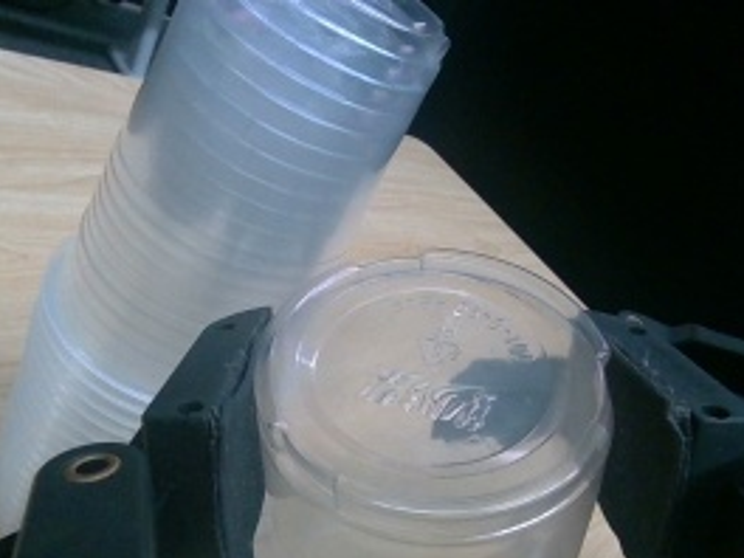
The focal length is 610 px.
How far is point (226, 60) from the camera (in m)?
0.110
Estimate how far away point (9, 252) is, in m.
0.271
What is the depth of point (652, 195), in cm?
97.9
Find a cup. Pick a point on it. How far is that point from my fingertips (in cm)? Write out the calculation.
Where the fingertips would meet: pixel (418, 379), depth: about 11.4 cm
Cup: pixel (429, 387), depth: about 9.4 cm
Forward = object depth - fingertip depth = 9.4 - 11.4 = -2.0 cm
Right of the fingertips: about 0.0 cm
Down from the fingertips: about 0.0 cm
Total distance = sqrt(forward^2 + right^2 + down^2) = sqrt((-2.0)^2 + 0.0^2 + 0.0^2) = 2.0 cm
